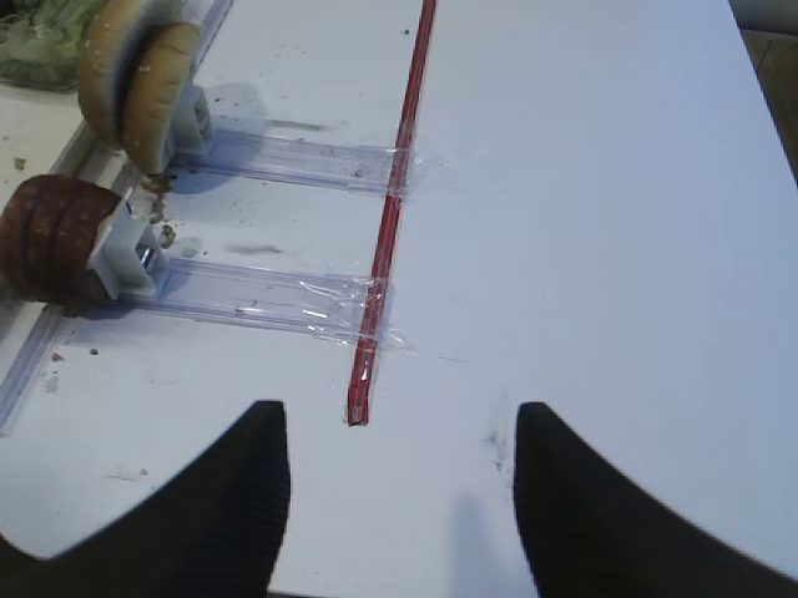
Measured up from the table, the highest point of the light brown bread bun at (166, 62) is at 87 mm.
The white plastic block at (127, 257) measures 33 mm across.
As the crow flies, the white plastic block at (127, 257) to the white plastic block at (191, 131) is 109 mm.
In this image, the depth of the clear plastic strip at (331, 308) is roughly 336 mm.
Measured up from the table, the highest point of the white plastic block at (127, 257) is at 54 mm.
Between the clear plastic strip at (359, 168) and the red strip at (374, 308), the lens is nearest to the red strip.
